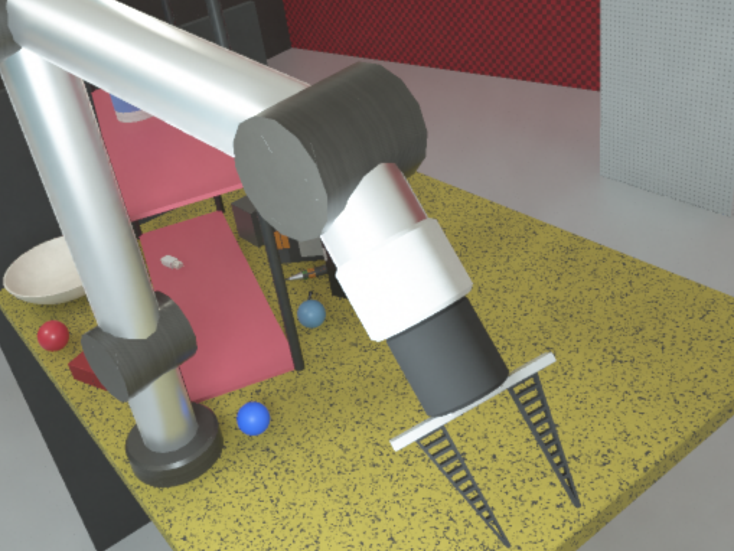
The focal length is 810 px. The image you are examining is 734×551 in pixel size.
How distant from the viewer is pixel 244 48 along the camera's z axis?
172.2cm

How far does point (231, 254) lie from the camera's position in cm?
132.7

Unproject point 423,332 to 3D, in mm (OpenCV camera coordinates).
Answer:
(33, 34, 494)

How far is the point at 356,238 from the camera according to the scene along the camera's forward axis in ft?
1.624

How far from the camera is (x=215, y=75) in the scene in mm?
533

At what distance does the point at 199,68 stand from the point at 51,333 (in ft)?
2.410

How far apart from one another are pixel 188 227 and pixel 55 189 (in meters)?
0.692

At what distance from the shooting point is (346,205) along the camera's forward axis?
49.3 centimetres

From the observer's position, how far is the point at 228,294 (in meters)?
1.228

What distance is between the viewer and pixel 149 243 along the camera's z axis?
140.0 centimetres

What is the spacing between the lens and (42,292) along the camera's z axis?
1.315 metres

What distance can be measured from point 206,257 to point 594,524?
0.748m

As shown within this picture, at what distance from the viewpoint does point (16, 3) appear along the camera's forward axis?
0.621 metres

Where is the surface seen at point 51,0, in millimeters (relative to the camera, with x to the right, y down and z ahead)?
(-245, -213, 607)

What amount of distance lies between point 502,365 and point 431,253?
0.082 metres

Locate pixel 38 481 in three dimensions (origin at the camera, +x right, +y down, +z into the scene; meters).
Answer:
(-0.911, 0.571, 2.214)

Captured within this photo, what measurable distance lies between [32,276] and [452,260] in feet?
3.408
